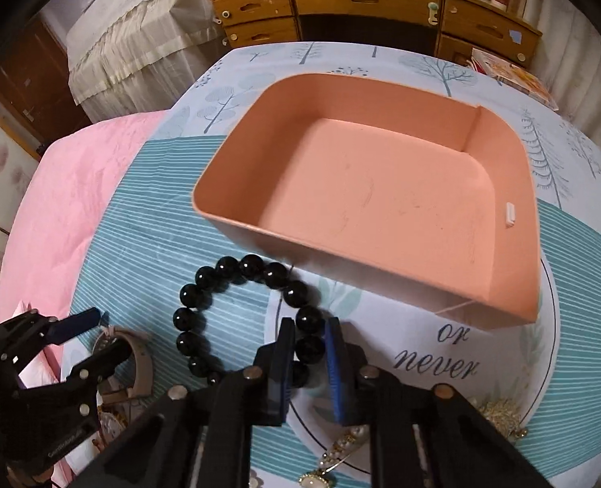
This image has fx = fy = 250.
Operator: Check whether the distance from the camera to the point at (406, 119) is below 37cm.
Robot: yes
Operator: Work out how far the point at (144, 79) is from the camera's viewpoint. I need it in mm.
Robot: 898mm
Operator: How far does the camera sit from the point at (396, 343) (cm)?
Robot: 12cm
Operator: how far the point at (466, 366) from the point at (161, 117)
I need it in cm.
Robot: 70cm
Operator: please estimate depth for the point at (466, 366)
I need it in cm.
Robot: 10cm
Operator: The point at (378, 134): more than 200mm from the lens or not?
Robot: no
